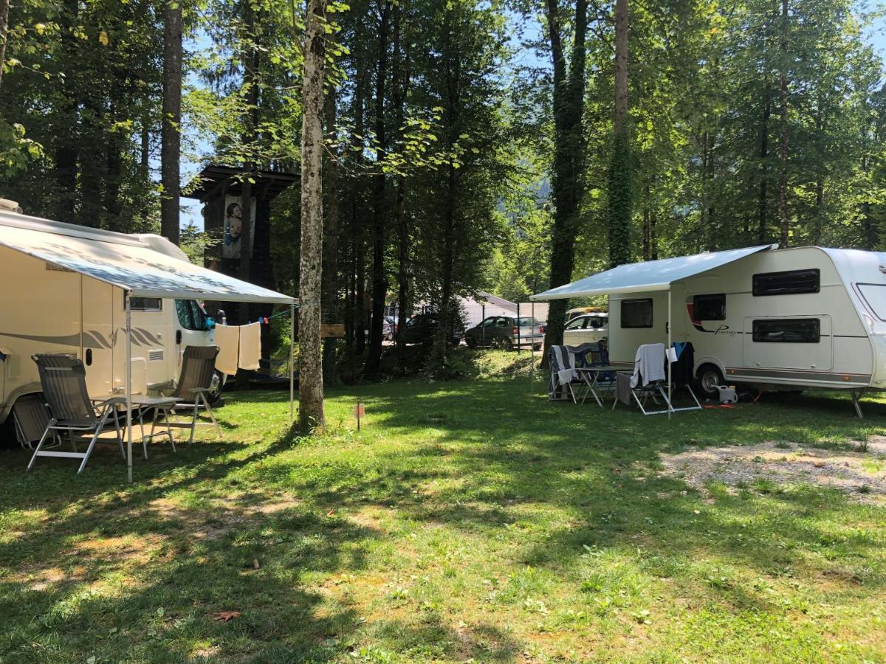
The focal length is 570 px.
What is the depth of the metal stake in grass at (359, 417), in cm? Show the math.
Opposite edges: (358, 400), (358, 431)
Real size: about 38.4 cm
Size in the image = 431 - 400 = 31 px
Distance = focal length * real size / size in the image = 570 * 38.4 / 31 = 706.1 cm
